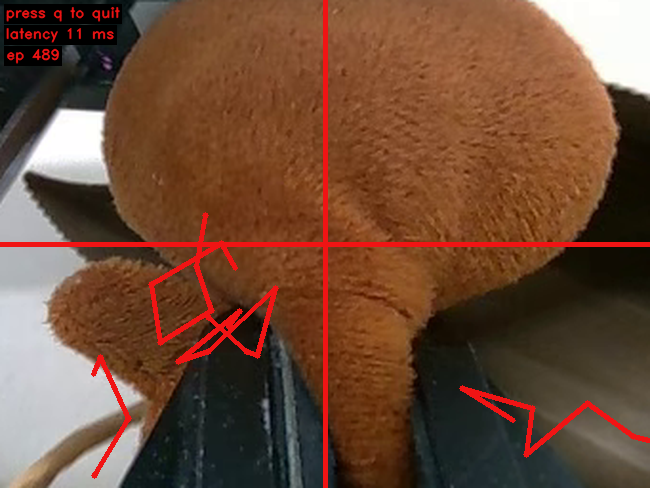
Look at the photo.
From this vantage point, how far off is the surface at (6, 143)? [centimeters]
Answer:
9.7 centimetres
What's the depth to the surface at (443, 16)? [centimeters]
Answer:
8.3 centimetres
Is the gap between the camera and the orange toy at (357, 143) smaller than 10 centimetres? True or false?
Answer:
True
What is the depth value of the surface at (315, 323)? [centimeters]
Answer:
7.2 centimetres
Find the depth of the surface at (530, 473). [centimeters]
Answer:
6.5 centimetres
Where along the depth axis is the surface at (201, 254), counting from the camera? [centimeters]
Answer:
8.1 centimetres
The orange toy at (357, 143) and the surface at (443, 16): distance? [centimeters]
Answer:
1.9 centimetres
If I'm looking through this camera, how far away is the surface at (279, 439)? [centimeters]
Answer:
6.4 centimetres
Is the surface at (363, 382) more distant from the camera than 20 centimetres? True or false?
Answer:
False
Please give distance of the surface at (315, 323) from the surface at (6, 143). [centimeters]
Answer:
5.3 centimetres
